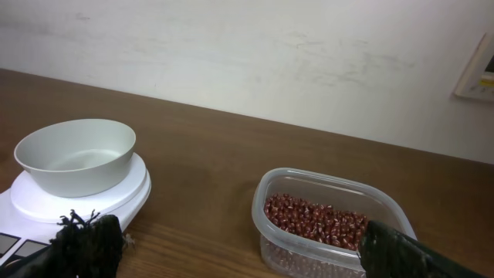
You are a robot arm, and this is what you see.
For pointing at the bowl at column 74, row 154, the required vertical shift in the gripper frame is down.
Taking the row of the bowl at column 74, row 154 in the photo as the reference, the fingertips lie below it.
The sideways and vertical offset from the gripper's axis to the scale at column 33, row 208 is 22.4 cm left and 10.5 cm down.
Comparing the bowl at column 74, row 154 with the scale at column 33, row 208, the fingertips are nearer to the scale.
